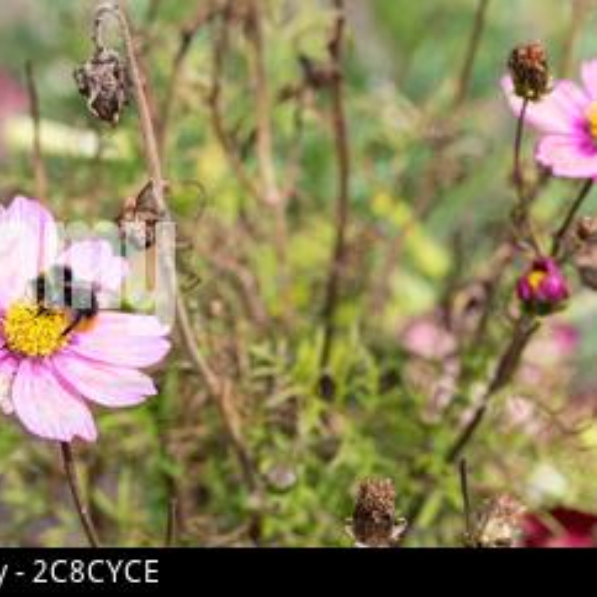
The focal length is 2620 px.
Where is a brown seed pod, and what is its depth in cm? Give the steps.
Pixel: (104, 85)
Endpoints: (99, 48), (112, 124)
Size in the image = √((112 - 99)² + (124 - 48)²) = 77 px
Physical size ≈ 1.9 cm
Distance = focal length · physical size / size in the image = 2620 · 1.9 / 77 = 64.6 cm
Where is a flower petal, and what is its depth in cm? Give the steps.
Pixel: (18, 245)
Endpoints: (8, 304), (25, 198)
Size in the image = √((25 - 8)² + (304 - 198)²) = 107 px
Physical size ≈ 2.7 cm
Distance = focal length · physical size / size in the image = 2620 · 2.7 / 107 = 66.1 cm
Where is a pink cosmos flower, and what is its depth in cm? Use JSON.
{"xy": [33, 329], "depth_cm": 65.3}
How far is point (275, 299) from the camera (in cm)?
85.7
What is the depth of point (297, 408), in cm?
78.8
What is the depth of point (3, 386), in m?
0.637
